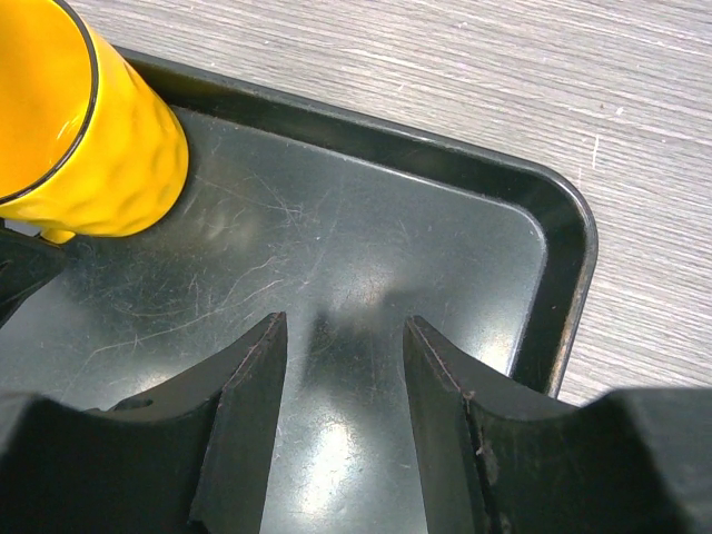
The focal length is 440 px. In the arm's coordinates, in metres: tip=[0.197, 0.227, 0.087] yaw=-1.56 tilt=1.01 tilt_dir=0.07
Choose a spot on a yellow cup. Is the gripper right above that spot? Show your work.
Yellow cup: at (95, 147)
Spot straight below the gripper: (360, 326)
Error right in the picture ≈ -0.091 m
Error up in the picture ≈ 0.066 m
Picture right, in the arm's axes = (cos(yaw), sin(yaw)) = (cos(-1.56), sin(-1.56)) = (0.011, -1.000)
Picture up, in the arm's axes = (-sin(yaw), cos(yaw)) = (1.000, 0.011)
Move = error right · picture right + error up · picture up = -0.091 · (0.011, -1.000) + 0.066 · (1.000, 0.011) = (0.065, 0.092) m
New position = tip + move = (0.197, 0.227) + (0.065, 0.092) = (0.262, 0.319) m
Length of the move = √(0.065² + 0.092²) = 0.113 m
Lined up (within 0.02 m)? 0.113 ≥ 0.02, so no
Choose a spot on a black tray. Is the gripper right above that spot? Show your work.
Black tray: at (354, 223)
Spot straight below the gripper: (360, 326)
Error right in the picture ≈ -0.002 m
Error up in the picture ≈ 0.054 m
Picture right, in the arm's axes = (cos(yaw), sin(yaw)) = (cos(-1.56), sin(-1.56)) = (0.011, -1.000)
Picture up, in the arm's axes = (-sin(yaw), cos(yaw)) = (1.000, 0.011)
Move = error right · picture right + error up · picture up = -0.002 · (0.011, -1.000) + 0.054 · (1.000, 0.011) = (0.054, 0.003) m
New position = tip + move = (0.197, 0.227) + (0.054, 0.003) = (0.251, 0.230) m
Length of the move = √(0.054² + 0.003²) = 0.054 m
Lined up (within 0.02 m)? 0.054 ≥ 0.02, so no
